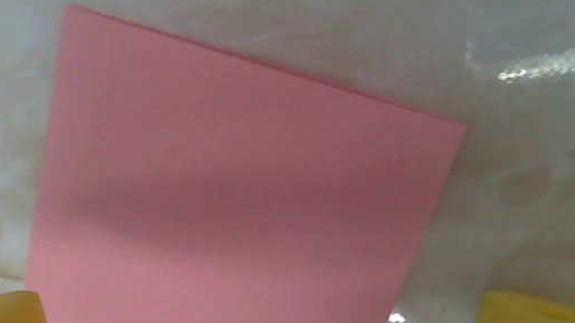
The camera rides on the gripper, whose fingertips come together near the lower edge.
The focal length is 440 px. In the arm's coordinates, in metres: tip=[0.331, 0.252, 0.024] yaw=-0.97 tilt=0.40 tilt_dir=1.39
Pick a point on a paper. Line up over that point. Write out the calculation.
Paper: at (236, 242)
Going straight down, the gripper lands at: (277, 283)
Error right in the image ≈ -0.010 m
Error up in the image ≈ 0.010 m
Image right, in the arm's axes = (cos(yaw), sin(yaw)) = (cos(-0.97), sin(-0.97)) = (0.565, -0.825)
Image up, in the arm's axes = (-sin(yaw), cos(yaw)) = (0.825, 0.565)
Move = error right × image right + error up × image up = -0.010 × (0.565, -0.825) + 0.010 × (0.825, 0.565) = (0.003, 0.014) m
New position = tip + move = (0.331, 0.252) + (0.003, 0.014) = (0.334, 0.266) m
Length of the move = √(0.003² + 0.014²) = 0.014 m
Lined up to begin with (within 0.02 m)? 0.014 < 0.02, so yes
